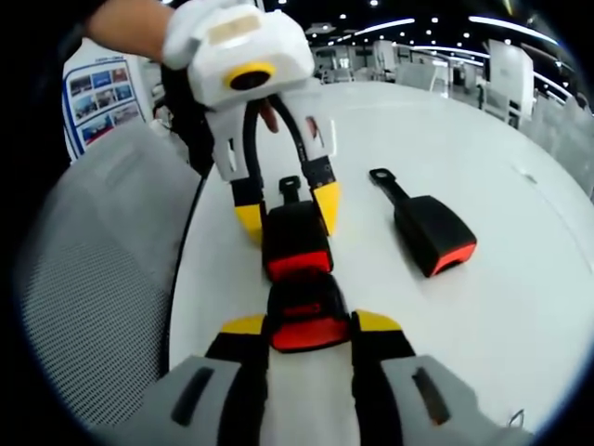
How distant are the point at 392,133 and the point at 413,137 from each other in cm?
4.5

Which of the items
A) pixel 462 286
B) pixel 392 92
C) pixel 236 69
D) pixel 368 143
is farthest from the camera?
pixel 392 92

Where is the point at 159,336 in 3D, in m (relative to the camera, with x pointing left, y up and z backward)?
(0.147, -0.111, -0.135)

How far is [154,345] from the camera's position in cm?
12.4

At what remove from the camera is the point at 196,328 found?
131 millimetres

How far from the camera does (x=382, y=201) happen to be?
0.645 feet

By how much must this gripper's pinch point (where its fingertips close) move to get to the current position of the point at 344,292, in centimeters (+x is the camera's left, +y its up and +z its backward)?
(-2.6, 1.5, -1.1)

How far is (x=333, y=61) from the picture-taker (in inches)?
168.25

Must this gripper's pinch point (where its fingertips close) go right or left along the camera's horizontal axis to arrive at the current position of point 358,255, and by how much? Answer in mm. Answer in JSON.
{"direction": "right", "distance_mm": 41}

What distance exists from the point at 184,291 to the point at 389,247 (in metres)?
0.20

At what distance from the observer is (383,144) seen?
293 millimetres

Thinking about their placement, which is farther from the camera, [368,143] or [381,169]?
[368,143]

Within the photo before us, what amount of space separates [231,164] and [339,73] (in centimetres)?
608.3

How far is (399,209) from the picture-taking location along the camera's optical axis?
0.16 m

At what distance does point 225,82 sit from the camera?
0.250 ft

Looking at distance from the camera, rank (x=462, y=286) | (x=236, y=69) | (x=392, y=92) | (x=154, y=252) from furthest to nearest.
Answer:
(x=392, y=92)
(x=154, y=252)
(x=462, y=286)
(x=236, y=69)

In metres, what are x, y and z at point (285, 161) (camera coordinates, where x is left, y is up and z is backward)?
(0.030, 0.107, -0.301)

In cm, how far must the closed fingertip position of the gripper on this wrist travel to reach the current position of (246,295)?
5.7

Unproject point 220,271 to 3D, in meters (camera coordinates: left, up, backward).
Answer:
(0.079, -0.041, -0.170)

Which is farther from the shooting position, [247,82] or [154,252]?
[154,252]

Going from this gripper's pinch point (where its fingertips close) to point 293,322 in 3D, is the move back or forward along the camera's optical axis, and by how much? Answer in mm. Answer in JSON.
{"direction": "back", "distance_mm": 24}

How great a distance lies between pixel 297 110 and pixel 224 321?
0.17 meters

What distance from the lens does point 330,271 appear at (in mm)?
145

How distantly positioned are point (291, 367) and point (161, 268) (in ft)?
0.61

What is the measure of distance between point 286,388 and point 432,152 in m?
0.36

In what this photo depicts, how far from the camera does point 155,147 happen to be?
23.6 centimetres

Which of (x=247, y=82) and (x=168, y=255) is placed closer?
(x=247, y=82)
